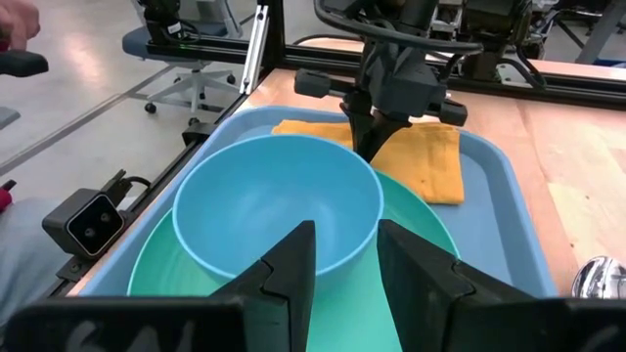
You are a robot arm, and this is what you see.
Input: Would a gripper entering from the right border of the photo reach the yellow napkin located at x=416, y=157 sooner than one entering from the left border?
Output: Yes.
Input: Poking the yellow napkin located at x=416, y=157 so it moves toward the image's vertical centre line: right or left side?
Output: Right.
